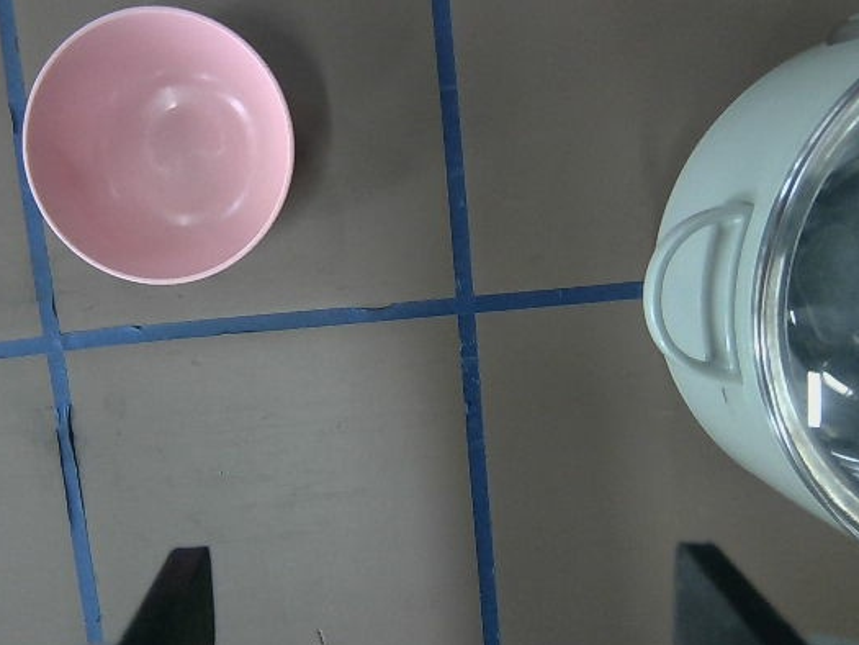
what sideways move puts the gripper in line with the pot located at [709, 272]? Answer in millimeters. 129 millimeters right to line up with the pot located at [709, 272].
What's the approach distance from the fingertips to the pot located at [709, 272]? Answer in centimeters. Roughly 17.0 centimeters.
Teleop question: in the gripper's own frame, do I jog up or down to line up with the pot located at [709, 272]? To aim directly at the pot located at [709, 272], the end effector must shift, in its own frame, up.
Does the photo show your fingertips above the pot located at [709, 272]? No.
